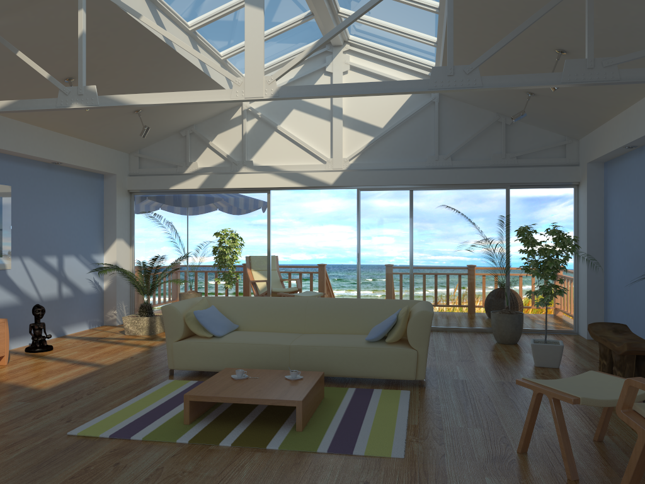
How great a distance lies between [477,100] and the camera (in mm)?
7296

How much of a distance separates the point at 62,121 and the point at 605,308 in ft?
22.7

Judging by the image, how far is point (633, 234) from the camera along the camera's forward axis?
5.97m

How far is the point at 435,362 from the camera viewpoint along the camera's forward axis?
18.5 ft

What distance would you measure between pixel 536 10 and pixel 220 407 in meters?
3.83

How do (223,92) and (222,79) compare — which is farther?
(222,79)

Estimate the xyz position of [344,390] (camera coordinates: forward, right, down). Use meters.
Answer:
(4.53, 0.18, 1.20)

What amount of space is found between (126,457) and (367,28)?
230 inches

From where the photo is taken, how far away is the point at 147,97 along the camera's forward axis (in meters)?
4.15

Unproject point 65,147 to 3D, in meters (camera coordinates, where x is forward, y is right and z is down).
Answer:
(6.97, -3.20, -1.17)

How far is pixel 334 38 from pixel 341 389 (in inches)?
197

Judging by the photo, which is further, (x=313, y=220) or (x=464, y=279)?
(x=313, y=220)

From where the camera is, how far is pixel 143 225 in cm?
850

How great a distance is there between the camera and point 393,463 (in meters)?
3.07

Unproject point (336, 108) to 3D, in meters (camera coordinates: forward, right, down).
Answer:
(7.88, 0.20, -1.89)

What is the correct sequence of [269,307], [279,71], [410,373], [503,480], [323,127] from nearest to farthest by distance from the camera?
[503,480], [279,71], [410,373], [269,307], [323,127]

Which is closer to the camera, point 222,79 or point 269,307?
point 269,307

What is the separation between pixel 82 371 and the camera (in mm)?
5247

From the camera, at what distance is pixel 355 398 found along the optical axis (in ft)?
14.1

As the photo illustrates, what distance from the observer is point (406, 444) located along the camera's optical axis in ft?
11.0

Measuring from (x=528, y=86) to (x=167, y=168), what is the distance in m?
5.96

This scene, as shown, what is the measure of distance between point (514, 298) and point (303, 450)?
510 centimetres

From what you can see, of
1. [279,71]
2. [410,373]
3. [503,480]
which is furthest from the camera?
[410,373]
